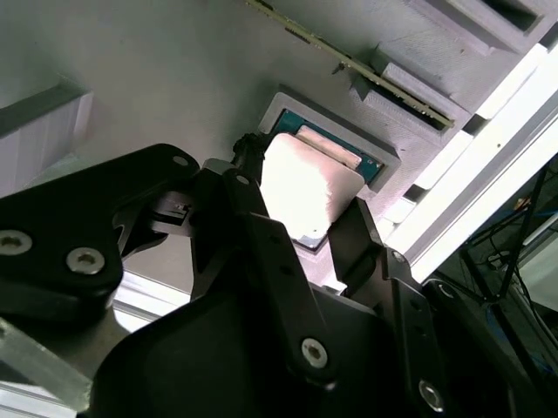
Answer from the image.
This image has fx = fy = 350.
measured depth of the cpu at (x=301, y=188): 0.145 m
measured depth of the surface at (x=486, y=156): 0.156 m
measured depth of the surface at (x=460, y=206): 0.171 m
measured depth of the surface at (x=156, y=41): 0.132 m
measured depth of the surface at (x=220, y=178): 0.113 m
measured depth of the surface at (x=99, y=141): 0.156 m
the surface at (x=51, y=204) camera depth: 0.072 m
